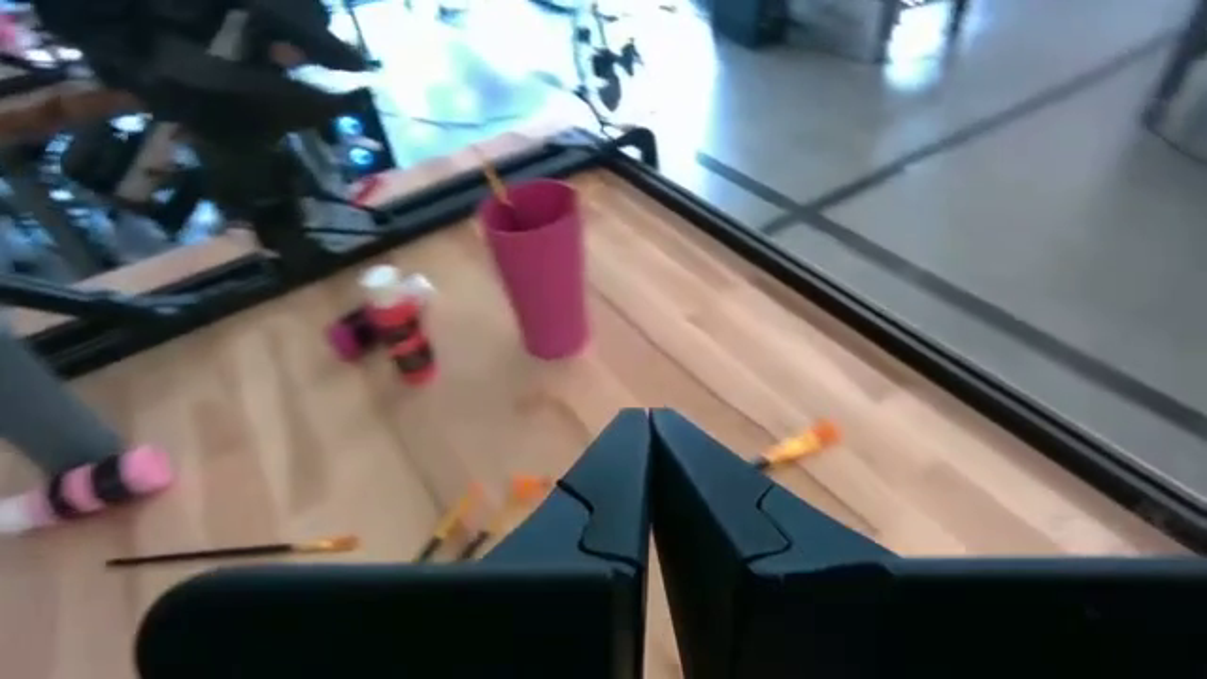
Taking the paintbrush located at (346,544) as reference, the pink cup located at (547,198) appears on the right side in the photo.
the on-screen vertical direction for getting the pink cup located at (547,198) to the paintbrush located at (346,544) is down
